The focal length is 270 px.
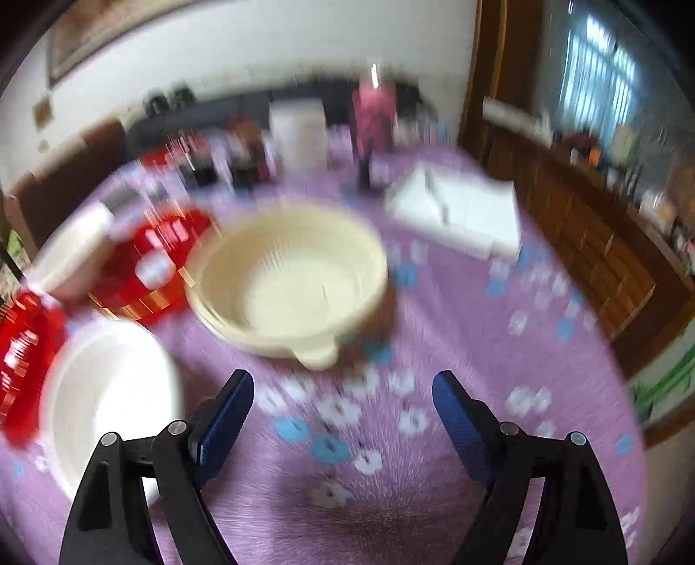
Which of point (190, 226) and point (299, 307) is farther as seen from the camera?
point (190, 226)

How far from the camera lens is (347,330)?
157mm

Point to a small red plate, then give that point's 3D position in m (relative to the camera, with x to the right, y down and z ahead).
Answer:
[147,265], at (-0.228, -0.040, 0.246)

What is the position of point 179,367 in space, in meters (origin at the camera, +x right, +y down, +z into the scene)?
(-0.127, 0.052, 0.175)

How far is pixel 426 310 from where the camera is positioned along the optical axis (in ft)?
0.733

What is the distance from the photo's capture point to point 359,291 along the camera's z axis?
0.216 m

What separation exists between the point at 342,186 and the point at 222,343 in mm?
284

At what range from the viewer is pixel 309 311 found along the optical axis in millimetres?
217

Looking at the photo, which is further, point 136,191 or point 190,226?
point 136,191

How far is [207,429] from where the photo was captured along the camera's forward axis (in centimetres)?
6.8

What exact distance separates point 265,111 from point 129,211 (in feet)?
3.630

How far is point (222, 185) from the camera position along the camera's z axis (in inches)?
14.74

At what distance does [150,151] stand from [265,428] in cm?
166.4

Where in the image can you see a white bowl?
[108, 392]

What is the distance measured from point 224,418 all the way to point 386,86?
53.6 centimetres

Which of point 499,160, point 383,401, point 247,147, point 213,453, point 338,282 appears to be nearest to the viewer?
point 213,453

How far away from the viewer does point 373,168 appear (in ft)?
1.384

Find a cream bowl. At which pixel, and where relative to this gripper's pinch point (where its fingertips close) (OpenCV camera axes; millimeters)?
[288,278], offset (-51, -56, 111)

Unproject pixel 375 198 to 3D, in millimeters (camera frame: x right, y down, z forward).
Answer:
(45, -139, 347)

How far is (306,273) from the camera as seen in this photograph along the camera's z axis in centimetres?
24.4
